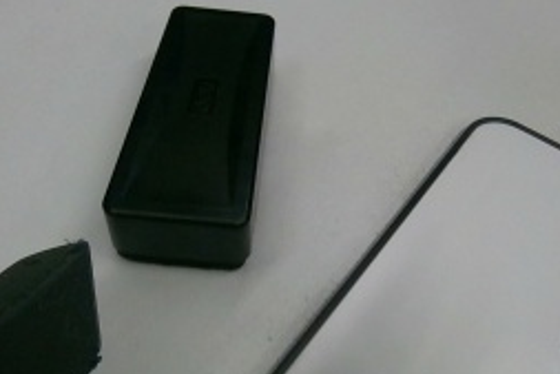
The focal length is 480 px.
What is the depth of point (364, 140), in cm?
22.5
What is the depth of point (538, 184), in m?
0.21
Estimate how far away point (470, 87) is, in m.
0.26
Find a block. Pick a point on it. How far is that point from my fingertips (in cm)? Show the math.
Where the fingertips would meet: at (328, 260), depth ≈ 11.4 cm
Block: at (191, 136), depth ≈ 17.8 cm
Ahead = object depth - fingertip depth = 17.8 - 11.4 = 6.4 cm
Right of the fingertips ≈ -4.5 cm
Down from the fingertips ≈ -4.2 cm
Total distance = √(ahead² + right² + down²) = √(6.4² + (-4.5)² + (-4.2)²) = 8.9 cm
